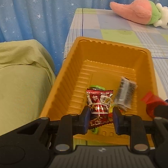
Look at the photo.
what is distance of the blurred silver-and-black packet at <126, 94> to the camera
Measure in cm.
Approx. 29.7 centimeters.
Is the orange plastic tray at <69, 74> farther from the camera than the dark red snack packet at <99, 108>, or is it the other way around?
The orange plastic tray.
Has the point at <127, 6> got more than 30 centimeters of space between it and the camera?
Yes.
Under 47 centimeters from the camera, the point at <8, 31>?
No.
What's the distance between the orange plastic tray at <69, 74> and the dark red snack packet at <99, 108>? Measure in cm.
Approx. 16.5 centimeters.
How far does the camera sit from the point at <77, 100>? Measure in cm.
Approx. 31.4 centimeters.
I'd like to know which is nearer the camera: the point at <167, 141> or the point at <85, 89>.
The point at <167, 141>.
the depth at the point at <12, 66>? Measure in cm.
Approx. 85.3 centimeters.
